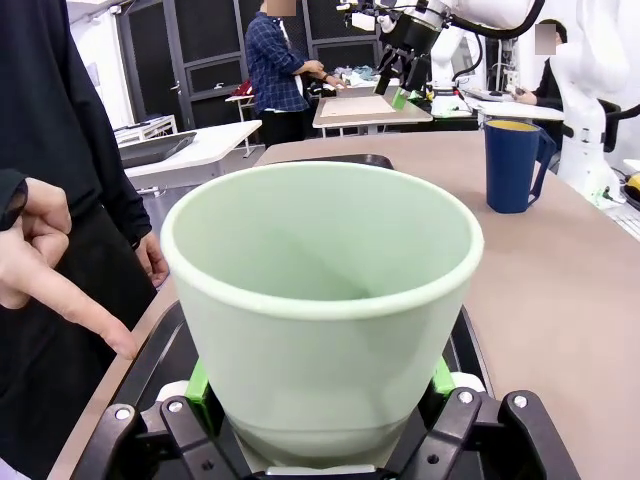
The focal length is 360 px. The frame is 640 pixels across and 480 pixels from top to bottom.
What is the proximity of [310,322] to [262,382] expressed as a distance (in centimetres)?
2.4

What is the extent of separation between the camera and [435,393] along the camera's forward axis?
10.4 cm

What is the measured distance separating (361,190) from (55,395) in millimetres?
382

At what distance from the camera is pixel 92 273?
362 millimetres

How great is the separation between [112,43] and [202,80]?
1.52 metres

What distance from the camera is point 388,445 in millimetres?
102

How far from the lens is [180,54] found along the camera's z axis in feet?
13.92

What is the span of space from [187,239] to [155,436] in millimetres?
57

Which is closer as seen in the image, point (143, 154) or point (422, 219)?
point (422, 219)

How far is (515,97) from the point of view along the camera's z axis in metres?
2.02

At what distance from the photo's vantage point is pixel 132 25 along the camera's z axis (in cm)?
401.6

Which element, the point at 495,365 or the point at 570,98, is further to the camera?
the point at 570,98

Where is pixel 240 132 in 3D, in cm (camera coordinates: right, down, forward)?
(-27.2, -39.1, 118.4)

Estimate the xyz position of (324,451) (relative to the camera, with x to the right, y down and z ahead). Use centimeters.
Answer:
(0.1, 5.6, 8.9)

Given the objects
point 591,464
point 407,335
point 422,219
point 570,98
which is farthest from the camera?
point 570,98

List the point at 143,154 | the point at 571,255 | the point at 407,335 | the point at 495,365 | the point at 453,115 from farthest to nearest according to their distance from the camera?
the point at 453,115, the point at 143,154, the point at 571,255, the point at 495,365, the point at 407,335

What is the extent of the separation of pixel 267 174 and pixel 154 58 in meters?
5.43

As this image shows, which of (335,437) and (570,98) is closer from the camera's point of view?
(335,437)

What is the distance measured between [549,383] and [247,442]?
0.22m

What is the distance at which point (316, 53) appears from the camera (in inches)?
163.48

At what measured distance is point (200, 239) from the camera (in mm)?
102

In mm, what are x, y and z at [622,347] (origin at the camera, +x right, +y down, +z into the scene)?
(247, 83, 213)

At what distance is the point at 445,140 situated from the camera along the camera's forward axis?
801 millimetres
